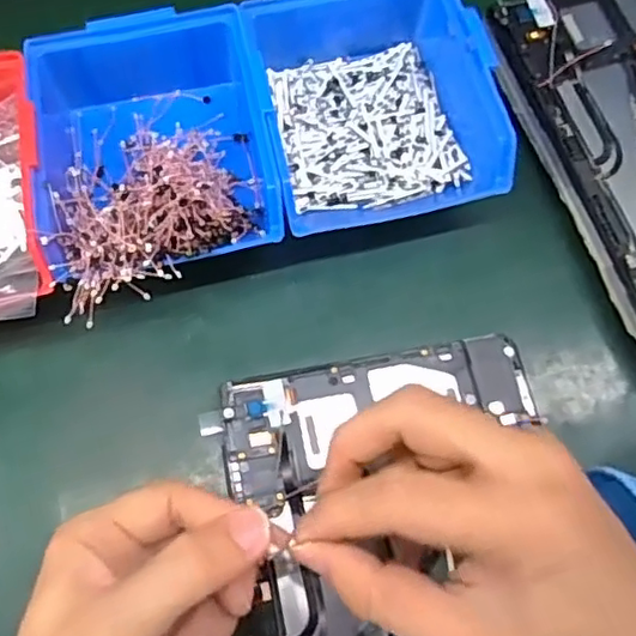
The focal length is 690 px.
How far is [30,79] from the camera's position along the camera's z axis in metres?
0.350

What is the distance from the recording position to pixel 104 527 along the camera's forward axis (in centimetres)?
26.7

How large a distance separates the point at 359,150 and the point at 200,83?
0.108m

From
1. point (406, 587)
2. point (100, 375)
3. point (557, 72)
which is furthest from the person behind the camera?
point (557, 72)

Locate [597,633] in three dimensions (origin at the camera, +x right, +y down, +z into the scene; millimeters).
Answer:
(87, 98, 237)

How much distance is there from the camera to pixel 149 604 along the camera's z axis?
0.231 meters

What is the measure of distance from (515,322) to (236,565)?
0.719ft

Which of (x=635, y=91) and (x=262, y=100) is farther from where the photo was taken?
(x=635, y=91)

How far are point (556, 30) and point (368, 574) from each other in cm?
33.7

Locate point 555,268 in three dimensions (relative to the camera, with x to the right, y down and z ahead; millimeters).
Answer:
(133, -29, 406)

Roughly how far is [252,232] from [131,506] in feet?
0.521

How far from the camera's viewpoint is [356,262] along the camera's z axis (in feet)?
1.282

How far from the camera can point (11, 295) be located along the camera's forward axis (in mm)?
336

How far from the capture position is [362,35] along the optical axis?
1.421ft

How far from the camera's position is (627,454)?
386 mm

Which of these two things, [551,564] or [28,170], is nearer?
[551,564]

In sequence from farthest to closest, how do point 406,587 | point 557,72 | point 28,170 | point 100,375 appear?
point 557,72 > point 100,375 > point 28,170 > point 406,587

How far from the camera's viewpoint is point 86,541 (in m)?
0.263

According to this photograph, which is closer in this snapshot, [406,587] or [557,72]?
[406,587]

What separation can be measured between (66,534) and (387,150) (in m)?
0.269

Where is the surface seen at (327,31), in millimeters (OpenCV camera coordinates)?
(6, -182, 428)

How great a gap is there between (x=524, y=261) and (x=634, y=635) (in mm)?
211

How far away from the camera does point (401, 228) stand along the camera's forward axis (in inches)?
15.76
